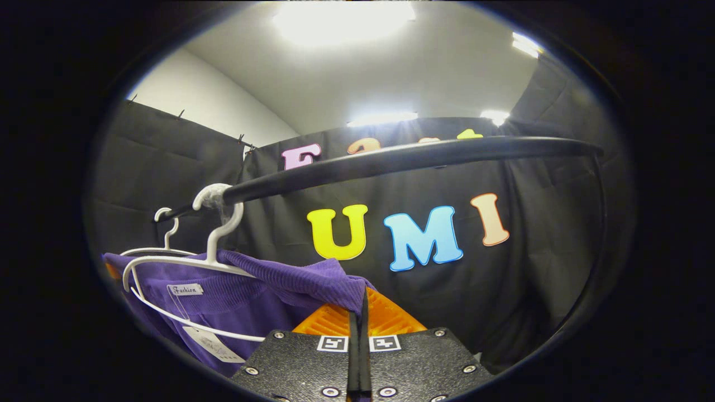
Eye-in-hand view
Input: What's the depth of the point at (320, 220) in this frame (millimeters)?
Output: Approx. 977 mm
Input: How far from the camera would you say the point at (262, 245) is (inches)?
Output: Approx. 36.6 in
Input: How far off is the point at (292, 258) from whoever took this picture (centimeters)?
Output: Approx. 91.6 cm
